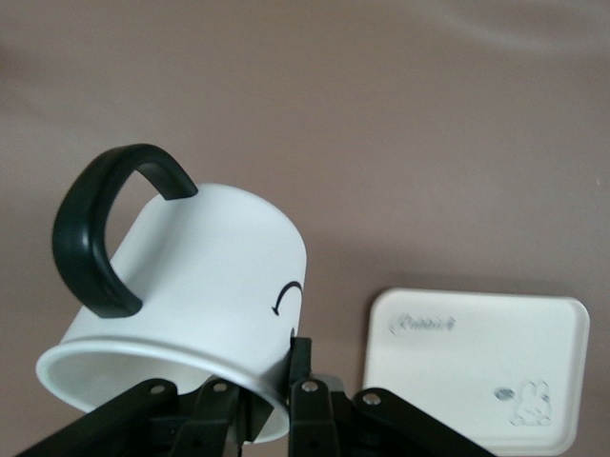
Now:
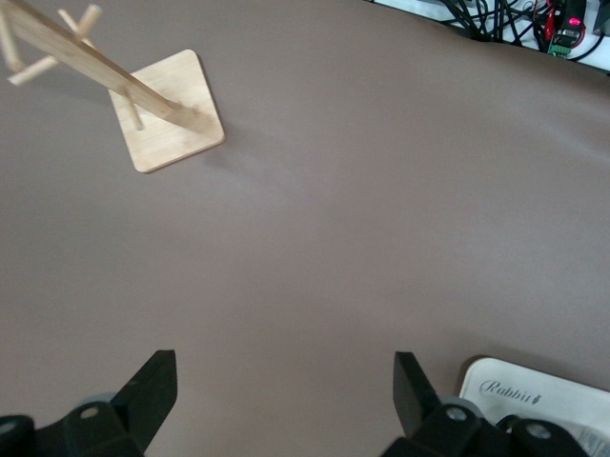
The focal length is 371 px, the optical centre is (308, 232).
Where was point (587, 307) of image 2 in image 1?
[485, 212]
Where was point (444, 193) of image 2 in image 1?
[308, 106]
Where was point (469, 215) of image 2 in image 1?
[342, 128]
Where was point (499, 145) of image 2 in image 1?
[361, 36]
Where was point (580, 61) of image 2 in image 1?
out of view
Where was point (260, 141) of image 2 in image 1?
[45, 69]
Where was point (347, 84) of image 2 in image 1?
out of view
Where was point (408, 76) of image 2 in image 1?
out of view
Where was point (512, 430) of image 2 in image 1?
on the gripper
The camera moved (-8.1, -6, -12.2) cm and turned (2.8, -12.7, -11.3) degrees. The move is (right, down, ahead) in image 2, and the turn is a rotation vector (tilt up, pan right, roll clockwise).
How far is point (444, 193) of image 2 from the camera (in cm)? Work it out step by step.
In image 1: (308, 106)
Lens distortion: small
Without the rotation = (308, 106) rotated by (-2.8, 12.7, 11.3) degrees = (414, 133)
Disparity in y = 133 - 193 = -60 px
Pixels from centre = 133 - 232 = -99 px
Depth = (focal length × move down - pixels from centre × move ahead) / disparity = (371 × (-6) - (-99) × (-12.2)) / (-60) = (-2226 - 1207.8) / (-60) = -3433.8 / (-60) = 57.2 cm
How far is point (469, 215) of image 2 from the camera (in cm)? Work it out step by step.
In image 1: (342, 128)
Lens distortion: small
Without the rotation = (342, 128) rotated by (-2.8, 12.7, 11.3) degrees = (446, 160)
Disparity in y = 160 - 215 = -55 px
Pixels from centre = 160 - 232 = -72 px
Depth = (focal length × move down - pixels from centre × move ahead) / disparity = (371 × (-6) - (-72) × (-12.2)) / (-55) = (-2226 - 878.4) / (-55) = -3104.4 / (-55) = 56.4 cm
